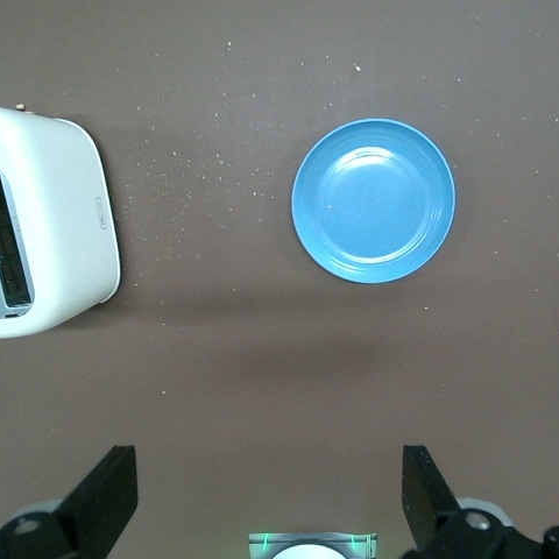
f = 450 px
(1) Compute the distance along the gripper's forward axis from the finger tips to the blue plate @ column 374, row 198.
Solution: Approx. 41.1cm.
(2) how far forward must the claw go to be level with the white toaster @ column 20, row 241
Solution: That'd be 26.5cm.
(3) how far to strafe and how far to raise or lower to aim at the blue plate @ column 374, row 198
Solution: Move 10.2cm right and 13.4cm up to align with the blue plate @ column 374, row 198.
(4) How much should the hand move up or down, in its own frame, to line up with the white toaster @ column 20, row 241?
Solution: A correction of 8.0cm up.
(5) Which way is the white toaster @ column 20, row 241 from the fingertips, left or right, and how far?
Solution: 25.3cm left.
